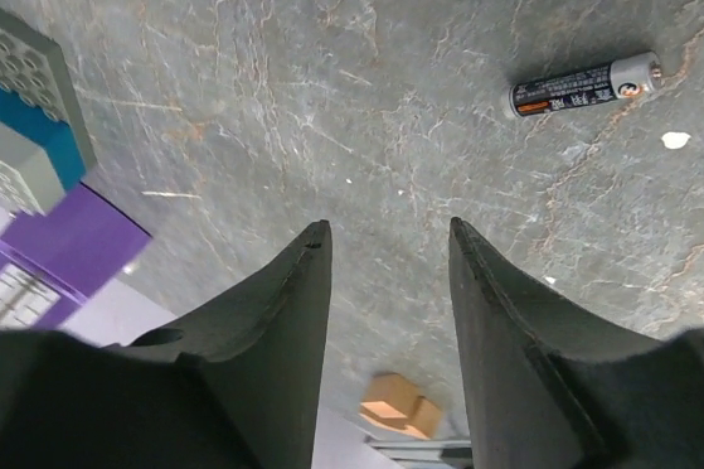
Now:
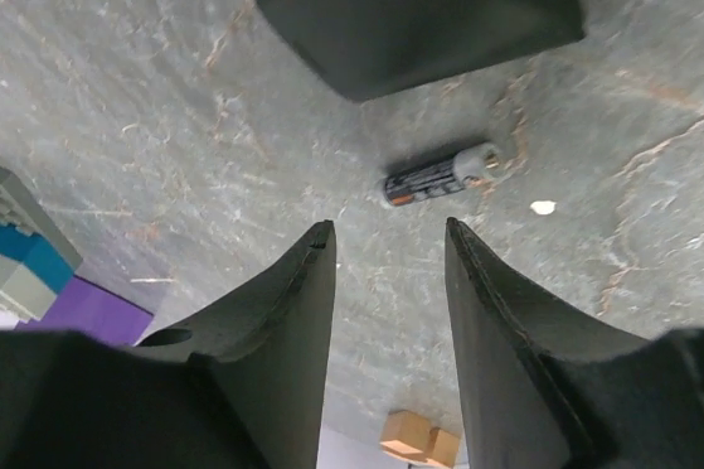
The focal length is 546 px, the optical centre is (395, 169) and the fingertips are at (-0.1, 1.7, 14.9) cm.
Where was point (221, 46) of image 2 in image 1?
out of view
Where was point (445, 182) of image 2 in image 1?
[595, 89]
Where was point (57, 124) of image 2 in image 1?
out of view
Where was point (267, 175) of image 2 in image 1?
[367, 73]
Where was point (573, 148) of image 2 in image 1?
out of view
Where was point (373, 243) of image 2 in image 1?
[454, 169]
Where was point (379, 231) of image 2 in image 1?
[469, 153]
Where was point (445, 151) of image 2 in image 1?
[596, 59]
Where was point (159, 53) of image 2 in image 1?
out of view
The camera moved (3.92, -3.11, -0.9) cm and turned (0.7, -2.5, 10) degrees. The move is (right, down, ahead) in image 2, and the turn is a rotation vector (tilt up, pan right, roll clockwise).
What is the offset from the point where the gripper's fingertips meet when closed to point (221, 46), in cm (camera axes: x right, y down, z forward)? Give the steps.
In image 1: out of view, so can't triangulate
Depth ≈ 14.6 cm
Right of the camera = (x - centre x) × depth / focal length = (221 - 395) × 14.6 / 546 = -4.7 cm
Down from the camera = (y - centre y) × depth / focal length = (46 - 169) × 14.6 / 546 = -3.3 cm
Offset = (right, down, depth) - fingertips = (-4.7, -3.3, 14.6) - (-0.1, 1.7, 14.9) = (-4.6, -5.0, -0.3) cm
Is that point where the fingertips would close? no
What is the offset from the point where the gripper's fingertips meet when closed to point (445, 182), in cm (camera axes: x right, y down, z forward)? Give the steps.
In image 1: (595, 89)
Lens distortion: small
Without the rotation = (595, 89) rotated by (-0.7, 2.5, -10) degrees = (605, 58)
Shift in x = 605 - 445 = 160 px
Pixels from centre = 605 - 395 = 210 px
Depth = (focal length × move right - pixels from centre × move ahead) / shift = (546 × 3.92 - 210 × (-0.9)) / 160 = (2140.32 - (-189)) / 160 = 2329.32 / 160 = 14.6 cm
Right of the camera = (x - centre x) × depth / focal length = (445 - 395) × 14.6 / 546 = 1.3 cm
Down from the camera = (y - centre y) × depth / focal length = (182 - 169) × 14.6 / 546 = 0.3 cm
Offset = (right, down, depth) - fingertips = (1.3, 0.3, 14.6) - (-0.1, 1.7, 14.9) = (1.4, -1.4, -0.3) cm
Is that point where the fingertips would close? maybe
